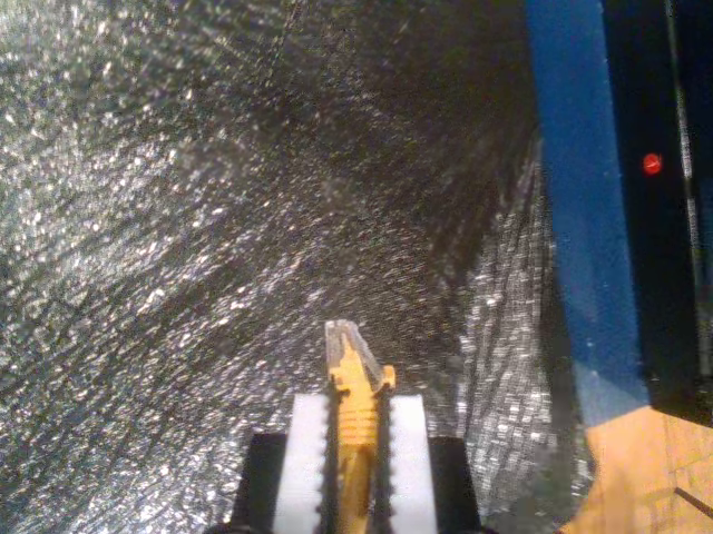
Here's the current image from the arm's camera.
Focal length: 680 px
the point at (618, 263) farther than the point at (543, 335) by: 91 millimetres
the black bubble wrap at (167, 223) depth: 240 millimetres
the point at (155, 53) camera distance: 237 millimetres
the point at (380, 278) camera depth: 277 millimetres
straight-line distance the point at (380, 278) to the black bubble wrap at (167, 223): 87 millimetres
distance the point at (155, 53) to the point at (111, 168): 43 millimetres
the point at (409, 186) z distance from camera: 282 millimetres
